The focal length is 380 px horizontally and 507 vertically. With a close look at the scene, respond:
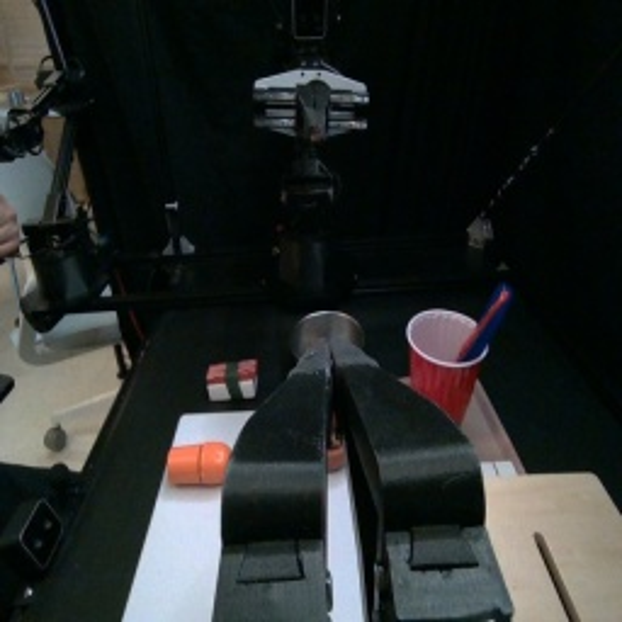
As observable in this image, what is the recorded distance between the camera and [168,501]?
0.46 meters

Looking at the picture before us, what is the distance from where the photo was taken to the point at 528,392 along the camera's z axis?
580mm

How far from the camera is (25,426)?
1564 mm

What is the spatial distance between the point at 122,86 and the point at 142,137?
8.2cm

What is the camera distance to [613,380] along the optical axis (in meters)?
0.57

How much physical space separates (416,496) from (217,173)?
2.895 ft

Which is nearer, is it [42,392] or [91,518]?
[91,518]

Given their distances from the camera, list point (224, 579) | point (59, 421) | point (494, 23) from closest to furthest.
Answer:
point (224, 579), point (494, 23), point (59, 421)

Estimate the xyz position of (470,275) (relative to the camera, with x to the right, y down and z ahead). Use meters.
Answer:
(0.350, -0.060, 0.835)

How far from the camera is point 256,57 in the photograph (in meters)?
0.81

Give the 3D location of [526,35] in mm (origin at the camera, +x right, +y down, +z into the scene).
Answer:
(440, -423, 770)

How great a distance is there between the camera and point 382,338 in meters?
0.70

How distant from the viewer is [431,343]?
51.7 cm

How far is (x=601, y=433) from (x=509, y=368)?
143 millimetres

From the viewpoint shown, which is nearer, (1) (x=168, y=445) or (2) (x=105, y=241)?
(1) (x=168, y=445)

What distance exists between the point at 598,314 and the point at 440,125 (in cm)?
44.9

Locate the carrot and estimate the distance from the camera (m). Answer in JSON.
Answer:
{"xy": [205, 457], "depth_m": 0.456}

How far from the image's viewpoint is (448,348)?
522mm
